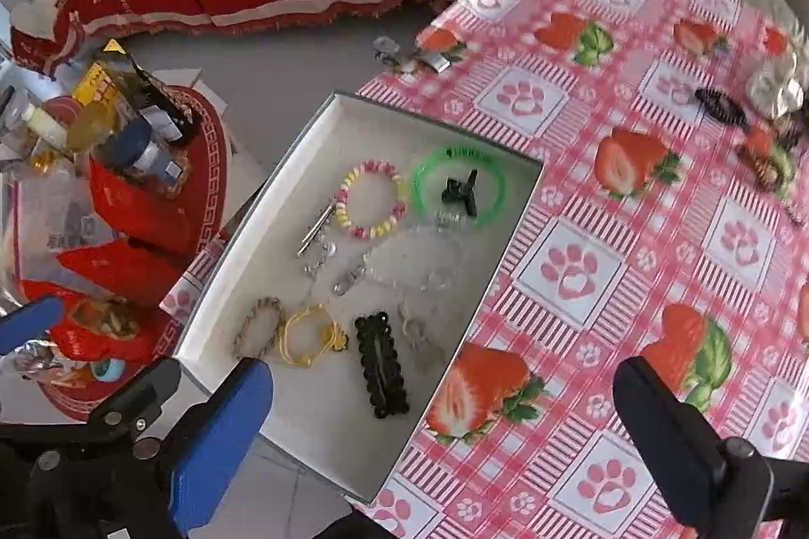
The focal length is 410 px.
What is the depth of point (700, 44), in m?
0.39
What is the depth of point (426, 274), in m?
0.32
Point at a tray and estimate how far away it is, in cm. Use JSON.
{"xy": [322, 422], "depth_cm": 28.8}
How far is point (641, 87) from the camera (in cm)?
36.9
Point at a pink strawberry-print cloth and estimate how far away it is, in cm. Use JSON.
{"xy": [556, 490], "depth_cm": 26.0}
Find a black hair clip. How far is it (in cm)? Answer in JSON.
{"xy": [388, 398], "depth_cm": 28.8}
